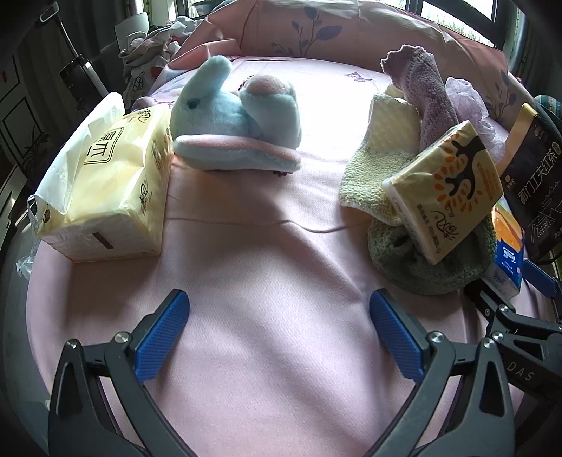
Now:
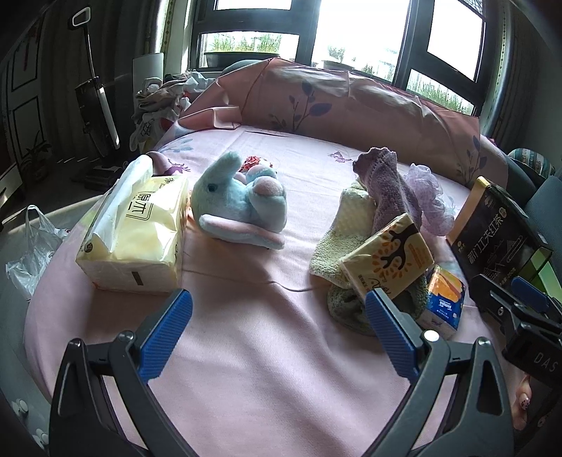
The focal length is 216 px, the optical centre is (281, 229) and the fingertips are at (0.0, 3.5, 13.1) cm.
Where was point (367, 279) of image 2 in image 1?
[429, 212]
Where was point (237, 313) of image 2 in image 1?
[239, 271]
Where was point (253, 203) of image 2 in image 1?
[249, 109]
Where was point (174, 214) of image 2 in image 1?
[143, 147]
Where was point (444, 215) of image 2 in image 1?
[494, 140]
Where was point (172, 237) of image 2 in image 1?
[137, 175]
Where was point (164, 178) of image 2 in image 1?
[138, 112]
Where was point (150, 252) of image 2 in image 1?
[104, 201]
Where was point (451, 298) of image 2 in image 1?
[513, 246]
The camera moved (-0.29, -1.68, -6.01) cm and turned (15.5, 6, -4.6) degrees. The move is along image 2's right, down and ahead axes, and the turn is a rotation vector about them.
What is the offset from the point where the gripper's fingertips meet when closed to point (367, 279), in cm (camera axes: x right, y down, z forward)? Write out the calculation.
Same point in image 1: (429, 212)
Lens distortion: too large to triangulate
Depth by eye ≈ 15.4 cm
Right of the camera ≈ 6.6 cm
Down from the camera ≈ 3.8 cm
Offset = (right, down, depth) - fingertips = (6.6, 3.8, 15.4) - (0.0, 3.5, 13.1) = (6.6, 0.3, 2.3) cm
Would the fingertips close on that exact spot? no
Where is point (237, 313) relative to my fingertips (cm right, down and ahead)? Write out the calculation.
Same point in image 1: (239, 271)
Lens distortion: small
With the camera's turn undone = (239, 271) rotated by (-15.5, -6, 4.6) degrees = (203, 334)
Shift in x = 203 - 237 = -34 px
Pixels from centre = 203 - 281 = -78 px
Depth = (focal length × move right - pixels from centre × move ahead) / shift = (216 × (-0.29) - (-78) × (-6.01)) / (-34) = (-62.64 - 468.78) / (-34) = -531.42 / (-34) = 15.6 cm
Right of the camera ≈ -3.4 cm
Down from the camera ≈ 6.4 cm
Offset = (right, down, depth) - fingertips = (-3.4, 6.4, 15.6) - (0.0, 3.5, 13.1) = (-3.4, 2.9, 2.5) cm
Would the fingertips close on that exact spot? no
